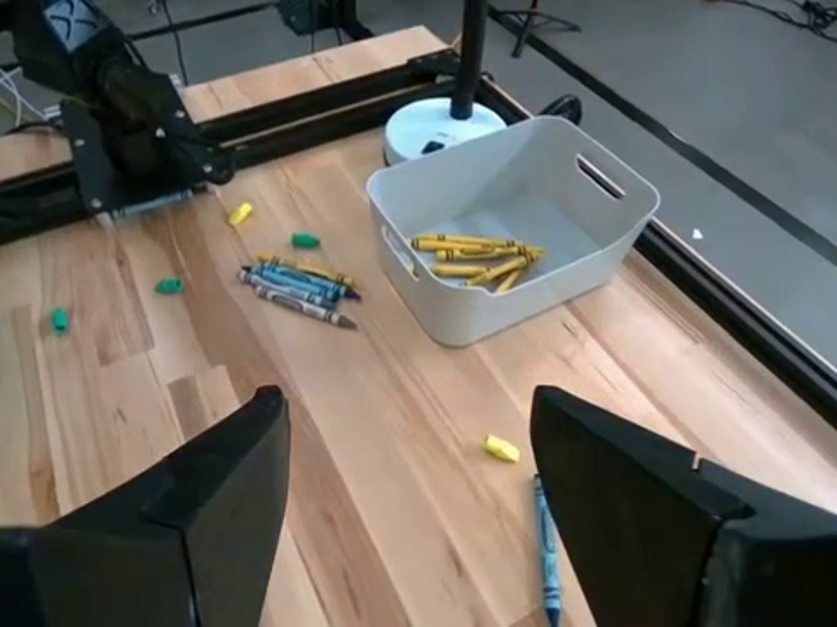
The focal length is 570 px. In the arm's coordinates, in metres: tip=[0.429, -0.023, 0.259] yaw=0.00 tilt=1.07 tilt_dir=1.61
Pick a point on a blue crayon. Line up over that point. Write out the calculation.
Blue crayon: at (548, 584)
Going straight down, the gripper lands: below the image
Offset right in the image ≈ 0.081 m
Offset up in the image ≈ 0.038 m
Image right, in the arm's axes = (cos(yaw), sin(yaw)) = (cos(0.00), sin(0.00)) = (1.000, 0.000)
Image up, in the arm's axes = (-sin(yaw), cos(yaw)) = (0.000, 1.000)
Move = offset right × image right + offset up × image up = 0.081 × (1.000, 0.000) + 0.038 × (0.000, 1.000) = (0.081, 0.038) m
Target = tip + move = (0.429, -0.023) + (0.081, 0.038) = (0.510, 0.015) m
Length of the move = √(0.081² + 0.038²) = 0.089 m
Lined up before moving (within 0.02 m)? 0.089 ≥ 0.02, so no
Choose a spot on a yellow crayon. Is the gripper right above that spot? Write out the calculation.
Yellow crayon: at (276, 260)
Going straight down, the gripper lands: below the image
Offset right in the image ≈ -0.106 m
Offset up in the image ≈ 0.300 m
Image right, in the arm's axes = (cos(yaw), sin(yaw)) = (cos(0.00), sin(0.00)) = (1.000, 0.000)
Image up, in the arm's axes = (-sin(yaw), cos(yaw)) = (0.000, 1.000)
Move = offset right × image right + offset up × image up = -0.106 × (1.000, 0.000) + 0.300 × (0.000, 1.000) = (-0.106, 0.300) m
Target = tip + move = (0.429, -0.023) + (-0.106, 0.300) = (0.323, 0.277) m
Length of the move = √((-0.106)² + 0.300²) = 0.318 m
Lined up (within 0.02 m)? 0.318 ≥ 0.02, so no
